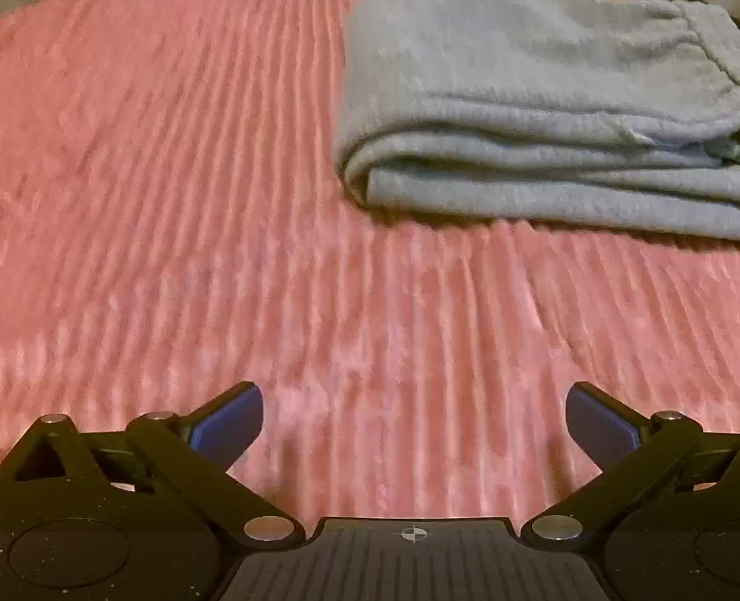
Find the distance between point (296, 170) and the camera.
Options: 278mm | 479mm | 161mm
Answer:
278mm
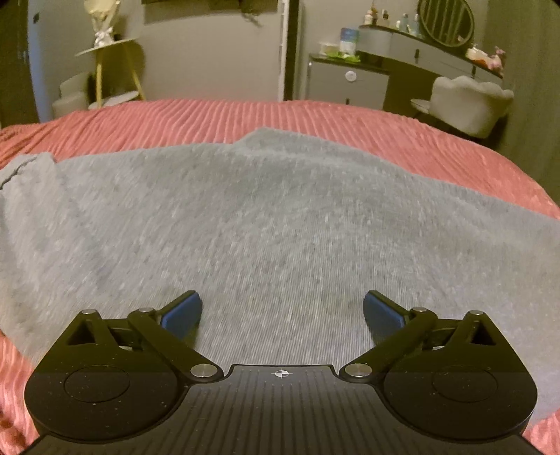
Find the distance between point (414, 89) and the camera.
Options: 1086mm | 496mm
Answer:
1086mm
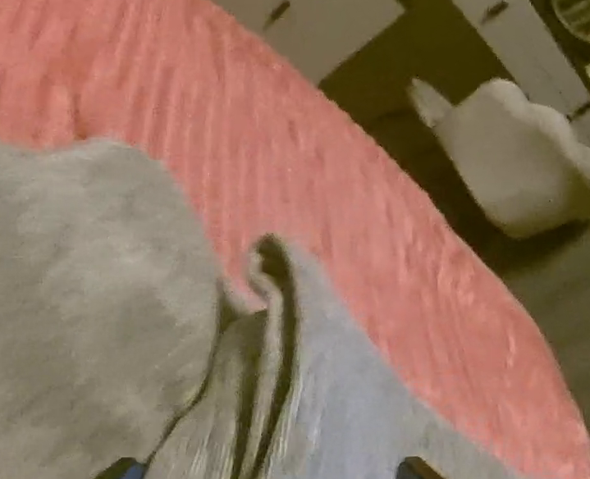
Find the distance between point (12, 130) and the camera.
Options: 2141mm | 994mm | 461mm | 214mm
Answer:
214mm
